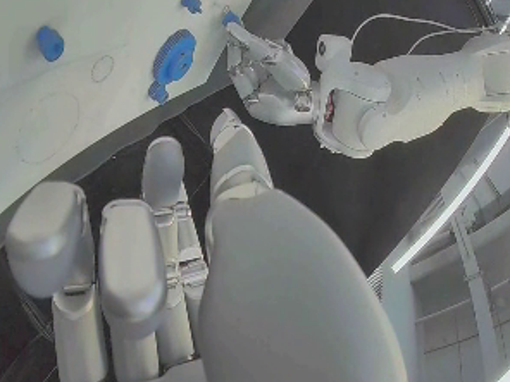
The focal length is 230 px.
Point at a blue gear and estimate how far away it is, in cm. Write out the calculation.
Pixel: (174, 55)
Edge pixels: (154, 98), (188, 31)
Size in pixels = √((188 − 154)² + (98 − 31)²) = 75 px
Actual size ≈ 7.7 cm
Depth = focal length × actual size ÷ size in pixels = 230 × 7.7 ÷ 75 = 23.6 cm
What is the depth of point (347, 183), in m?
1.090
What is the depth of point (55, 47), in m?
0.089
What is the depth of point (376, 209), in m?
1.098
